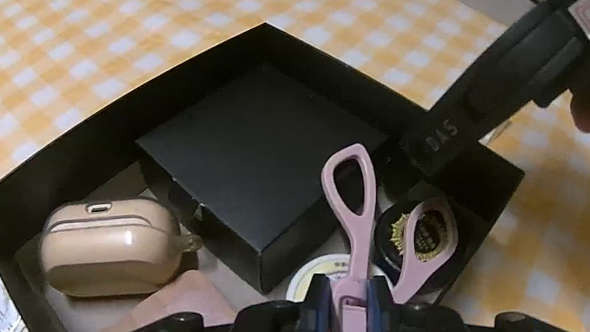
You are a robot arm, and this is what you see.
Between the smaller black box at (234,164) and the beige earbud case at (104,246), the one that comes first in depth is the beige earbud case.
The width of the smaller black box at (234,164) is 10.0 cm.
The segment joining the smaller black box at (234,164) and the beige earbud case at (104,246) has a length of 7.4 cm.
